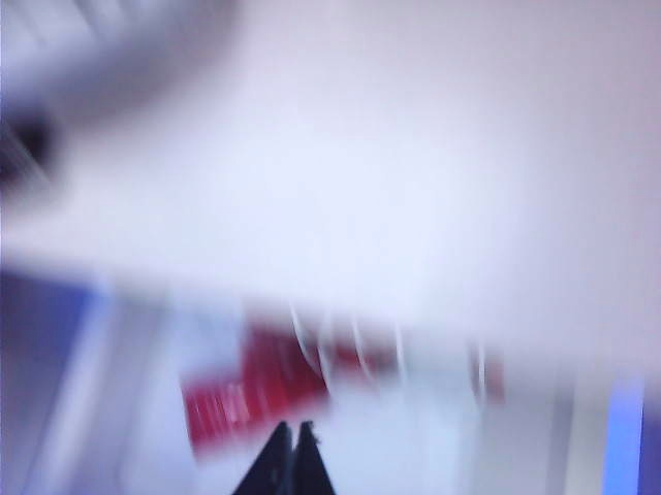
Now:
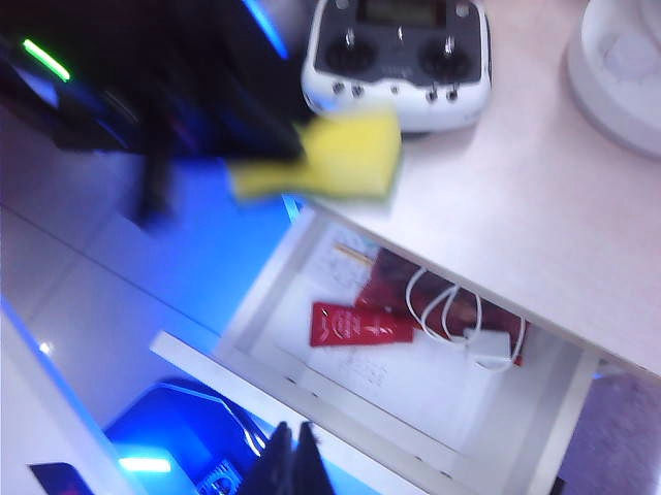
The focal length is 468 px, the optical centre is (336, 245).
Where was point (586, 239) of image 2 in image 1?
[481, 150]
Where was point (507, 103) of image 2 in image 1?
out of view
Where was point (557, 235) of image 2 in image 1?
[424, 163]
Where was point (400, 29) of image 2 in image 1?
out of view
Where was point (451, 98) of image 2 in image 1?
out of view
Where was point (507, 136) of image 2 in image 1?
[304, 24]
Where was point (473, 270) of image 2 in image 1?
[288, 284]
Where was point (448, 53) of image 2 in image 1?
out of view
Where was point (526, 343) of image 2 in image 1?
hidden
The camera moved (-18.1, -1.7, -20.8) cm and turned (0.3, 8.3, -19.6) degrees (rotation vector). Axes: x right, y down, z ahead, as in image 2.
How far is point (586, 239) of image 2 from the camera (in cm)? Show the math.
Same point in image 1: (481, 150)
Lens distortion: small
Without the rotation = (481, 150) rotated by (-0.3, -8.3, 19.6) degrees = (432, 197)
Disparity in x = 432 − 586 = -154 px
Pixels from centre = 432 − 336 = 96 px
Depth = (focal length × move right − pixels from centre × move ahead) ÷ disparity = (468 × (-18.1) − 96 × (-20.8)) ÷ (-154) = (-8470.8 − (-1996.8)) ÷ (-154) = -6474 ÷ (-154) = 42.0 cm
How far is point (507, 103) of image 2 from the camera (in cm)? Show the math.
Same point in image 1: out of view, so can't triangulate
Depth ≈ 47.6 cm
